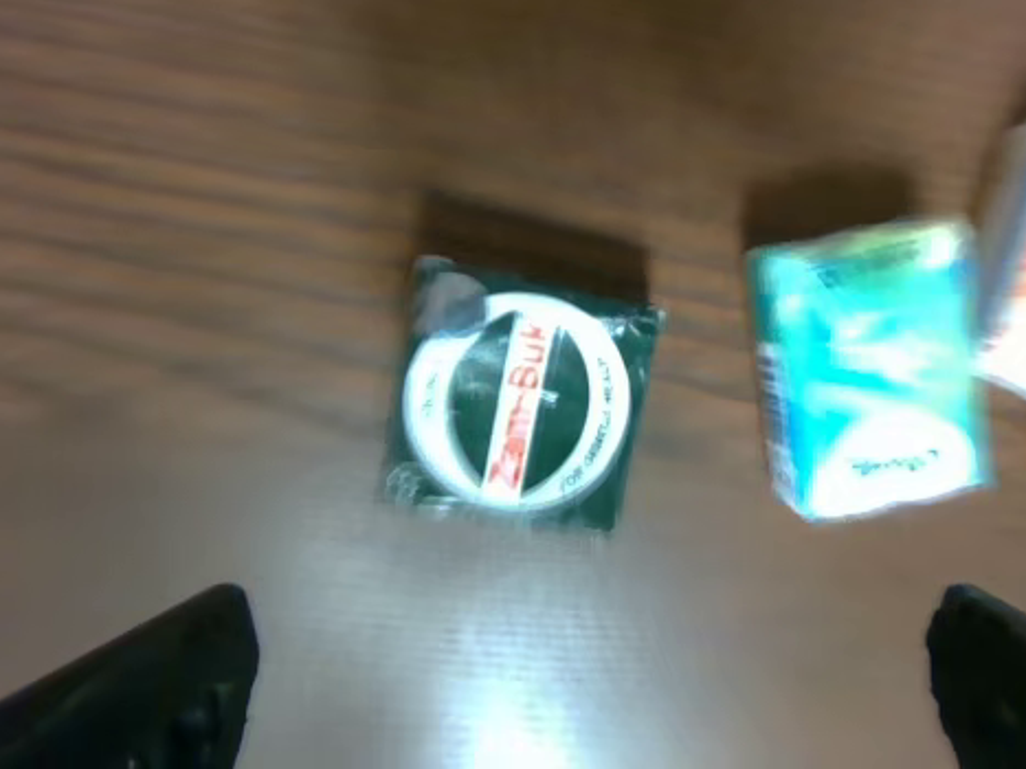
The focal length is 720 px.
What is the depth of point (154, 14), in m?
0.18
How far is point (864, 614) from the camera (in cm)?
23.1
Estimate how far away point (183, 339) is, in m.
0.19
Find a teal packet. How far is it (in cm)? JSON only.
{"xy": [860, 295], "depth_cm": 18.3}
